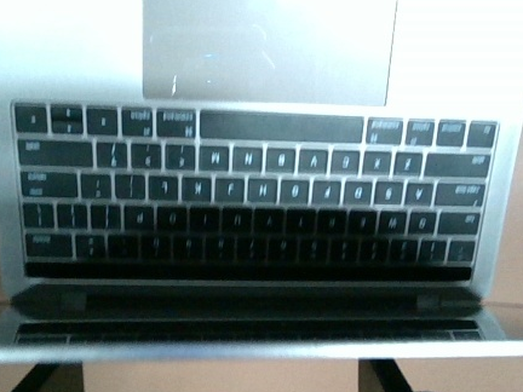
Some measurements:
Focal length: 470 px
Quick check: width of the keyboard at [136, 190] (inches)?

about 4.0in

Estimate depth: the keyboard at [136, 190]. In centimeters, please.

about 26.8cm

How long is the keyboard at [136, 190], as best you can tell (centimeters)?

about 27.4cm

